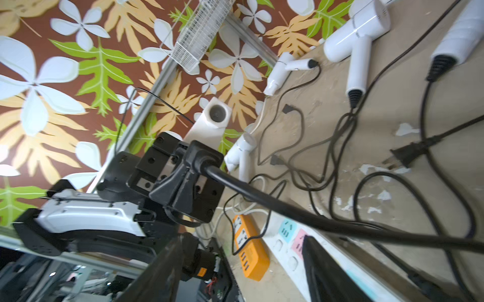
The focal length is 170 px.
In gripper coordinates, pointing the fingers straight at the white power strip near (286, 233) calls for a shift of 3.1 in right and 6.6 in down.
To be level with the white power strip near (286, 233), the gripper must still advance 5.7 in.
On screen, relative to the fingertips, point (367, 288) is lower.
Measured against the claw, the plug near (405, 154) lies right.
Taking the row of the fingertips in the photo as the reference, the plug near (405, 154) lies above it.
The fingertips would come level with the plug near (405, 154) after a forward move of 5.2 in.
